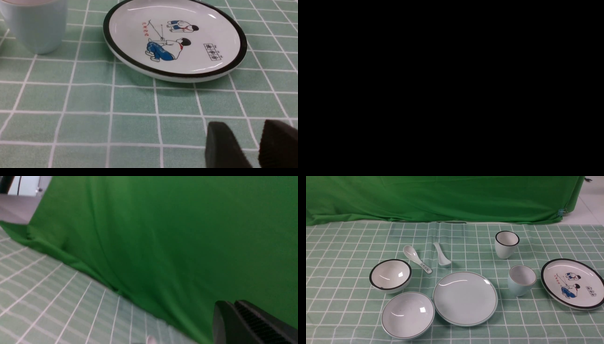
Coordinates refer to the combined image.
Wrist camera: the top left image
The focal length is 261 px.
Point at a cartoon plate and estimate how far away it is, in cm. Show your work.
Position in the image: (174, 36)
Opposite edges: (103, 28), (246, 48)
Span in pixels = √((246 - 103)² + (48 - 28)²) = 144 px
Physical span ≈ 18.8 cm
Depth = focal length · physical span / span in pixels = 261 · 18.8 / 144 = 34.1 cm
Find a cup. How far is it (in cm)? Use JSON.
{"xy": [33, 12], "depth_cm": 27.1}
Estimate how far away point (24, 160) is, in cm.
22.6
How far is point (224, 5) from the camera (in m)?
0.468
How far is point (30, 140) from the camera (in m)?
0.240
